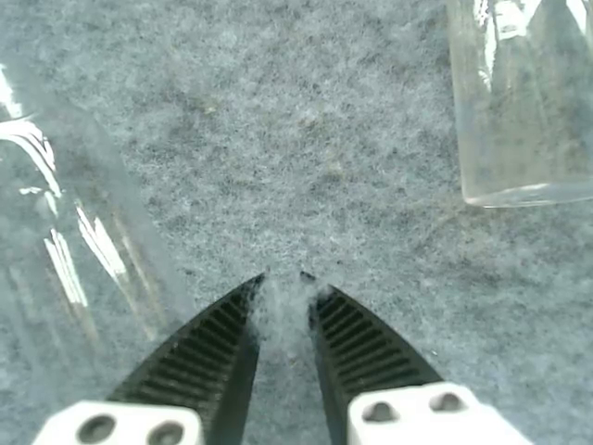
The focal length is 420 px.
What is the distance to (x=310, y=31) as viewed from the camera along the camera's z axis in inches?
5.58

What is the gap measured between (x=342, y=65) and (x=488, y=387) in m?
0.113

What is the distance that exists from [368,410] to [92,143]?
0.121 metres

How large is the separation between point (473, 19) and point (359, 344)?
4.50 inches

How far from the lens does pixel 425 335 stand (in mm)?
132

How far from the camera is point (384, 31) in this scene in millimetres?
141

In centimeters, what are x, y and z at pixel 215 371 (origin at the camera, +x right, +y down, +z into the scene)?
(-1.7, 3.2, 9.0)

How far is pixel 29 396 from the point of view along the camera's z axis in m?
0.135

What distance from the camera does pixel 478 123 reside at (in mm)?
138

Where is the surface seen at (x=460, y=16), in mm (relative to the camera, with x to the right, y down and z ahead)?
(55, -69, 141)

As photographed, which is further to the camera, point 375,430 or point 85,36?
point 85,36

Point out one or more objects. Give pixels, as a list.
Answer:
- clear bottle [56,232]

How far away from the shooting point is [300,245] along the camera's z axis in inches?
5.36

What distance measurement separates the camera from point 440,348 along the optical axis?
13.2 centimetres

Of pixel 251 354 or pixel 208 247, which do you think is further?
pixel 208 247

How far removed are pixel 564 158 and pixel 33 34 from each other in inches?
7.25

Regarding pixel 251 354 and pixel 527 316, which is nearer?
pixel 251 354

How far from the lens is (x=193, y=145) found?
14.0cm
